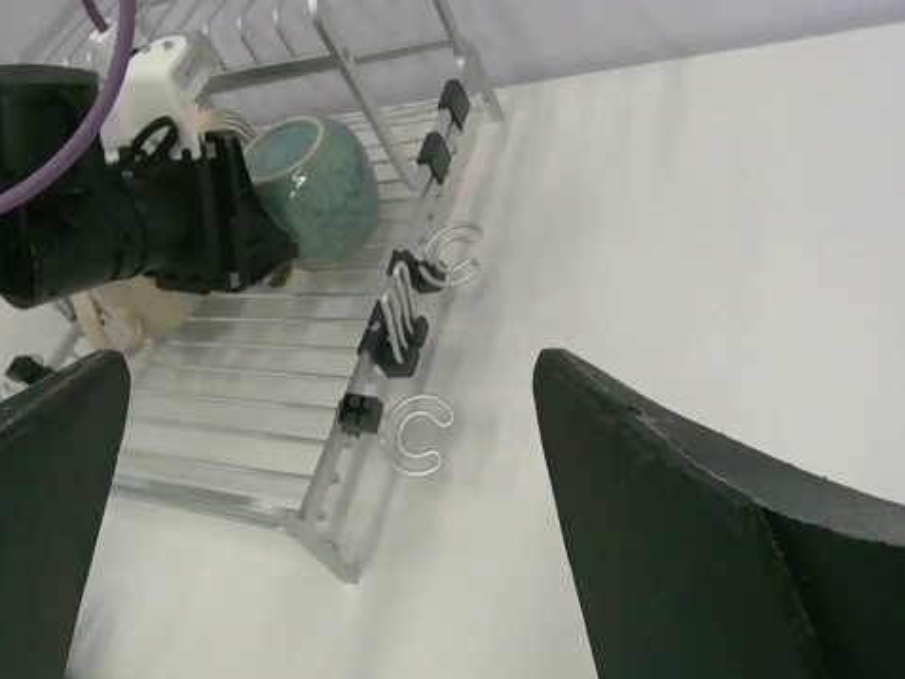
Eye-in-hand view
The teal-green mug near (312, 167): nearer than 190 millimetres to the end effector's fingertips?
No.

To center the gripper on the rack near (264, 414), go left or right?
Pretty sure it's left.

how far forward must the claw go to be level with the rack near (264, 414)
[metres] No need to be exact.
0.19 metres forward.

